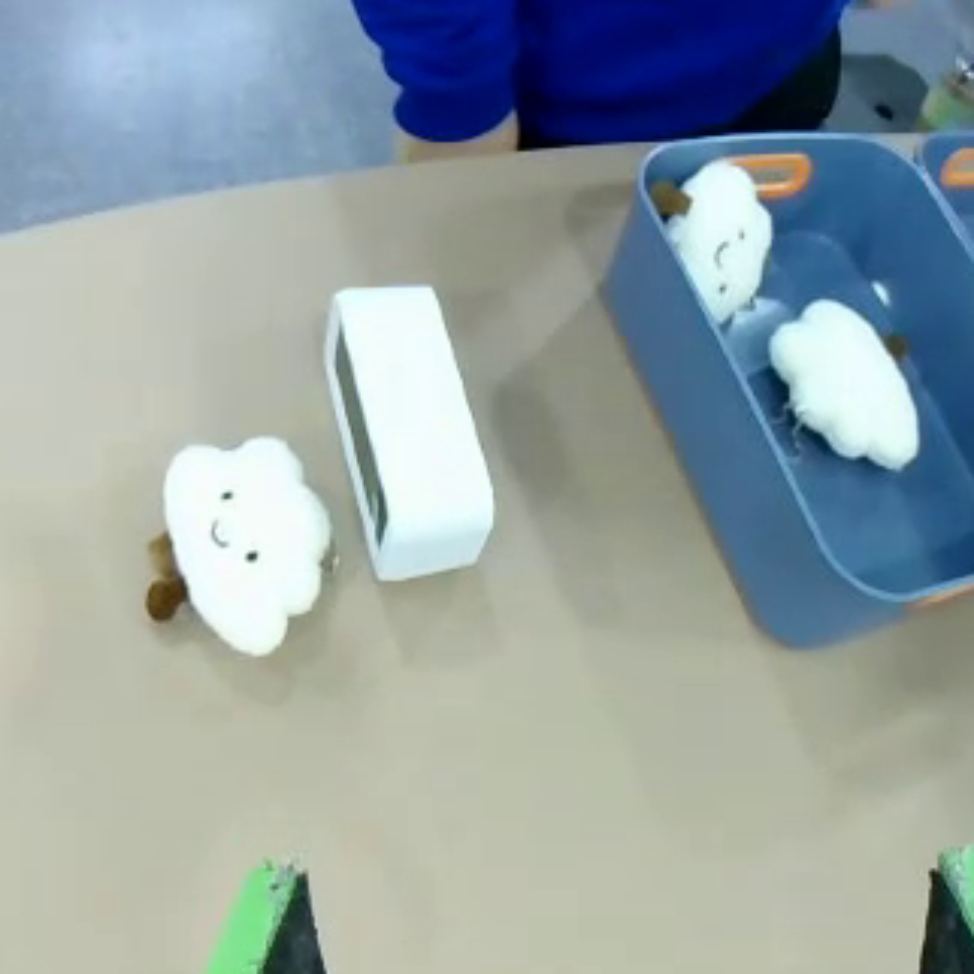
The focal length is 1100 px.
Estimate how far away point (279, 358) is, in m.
0.55
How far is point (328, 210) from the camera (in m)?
0.59
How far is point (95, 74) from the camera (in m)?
1.62
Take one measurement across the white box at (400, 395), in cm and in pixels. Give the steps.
Actual size ~ 13.6 cm
Edge pixels: (376, 289), (441, 569)
Size in the image = sqrt((441 - 376)**2 + (569 - 289)**2) = 287 px
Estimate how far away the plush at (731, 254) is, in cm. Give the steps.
Actual size ~ 7.8 cm
Edge pixels: (695, 176), (753, 300)
Size in the image = sqrt((753 - 695)**2 + (300 - 176)**2) = 137 px
Distance = focal length * actual size / size in the image = 1100 * 7.8 / 137 = 62.6 cm
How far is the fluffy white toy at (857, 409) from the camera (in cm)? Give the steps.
Actual size ~ 10.1 cm
Edge pixels: (800, 318), (895, 469)
Size in the image = sqrt((895 - 800)**2 + (469 - 318)**2) = 178 px
Distance = focal length * actual size / size in the image = 1100 * 10.1 / 178 = 62.4 cm
